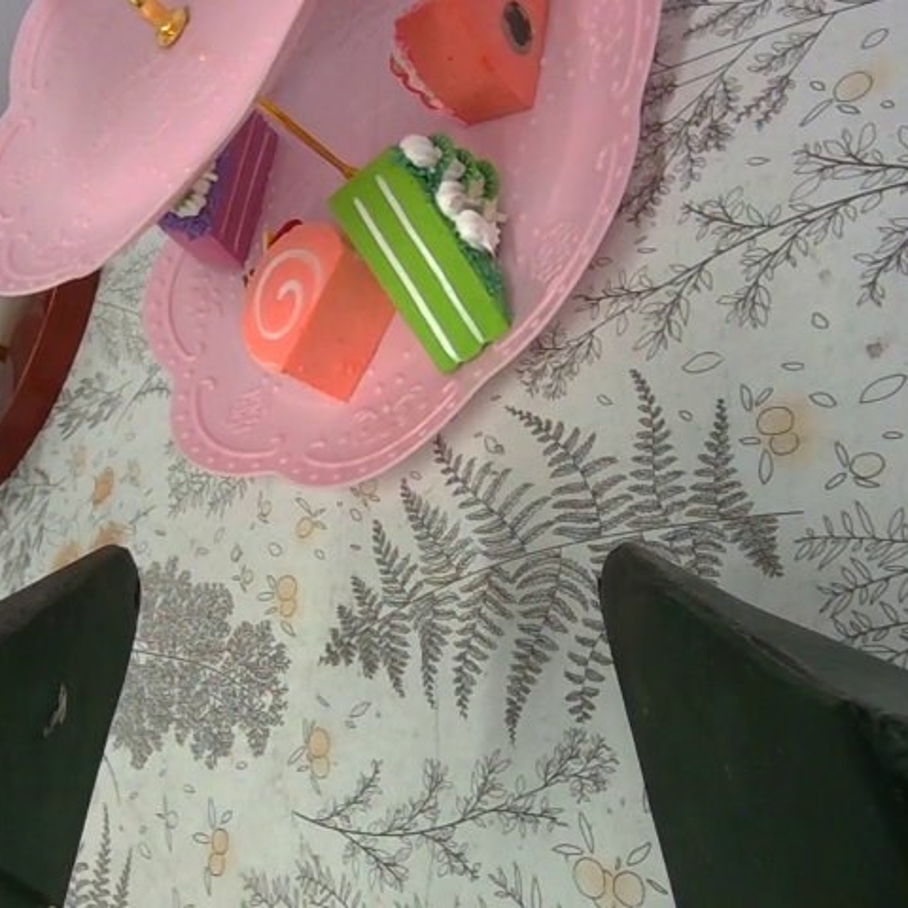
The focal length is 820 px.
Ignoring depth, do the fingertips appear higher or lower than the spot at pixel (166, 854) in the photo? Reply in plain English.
In the photo, the fingertips appear higher than the spot at pixel (166, 854).
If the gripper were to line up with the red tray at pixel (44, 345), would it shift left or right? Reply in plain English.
To bring the tool in line with the red tray, nudge it left.
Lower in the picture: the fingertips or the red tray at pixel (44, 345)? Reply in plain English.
The fingertips are lower in the picture.
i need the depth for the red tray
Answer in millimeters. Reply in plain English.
From the viewpoint of this photo, the red tray is 489 mm away.
